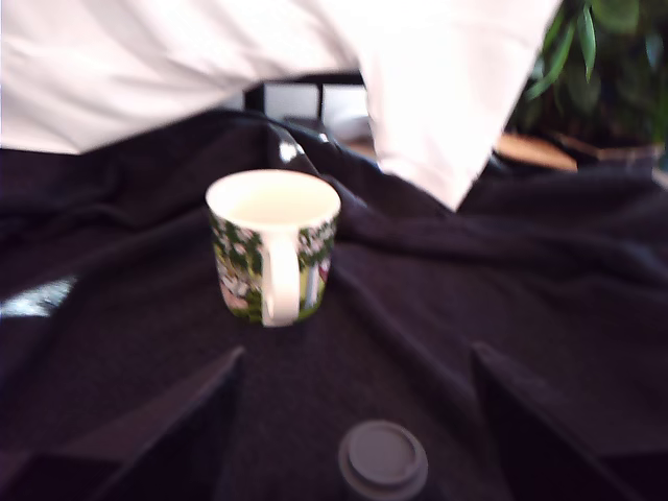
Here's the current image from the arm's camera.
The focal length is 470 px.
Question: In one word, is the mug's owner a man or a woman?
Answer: Unknown

Question: Depth check: which is nearer the camera, the dark crumpled cloth at 437,303 or the green-printed ceramic mug at 272,242?
Answer: It looks like the green-printed ceramic mug is nearer.

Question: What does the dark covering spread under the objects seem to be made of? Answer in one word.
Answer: Fabric

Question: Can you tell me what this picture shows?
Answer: A white-handled mug with a green floral print stands on a dark, wrinkled cloth, with a small round grey object in front of it, white fabric behind it and green leaves in the top right corner.

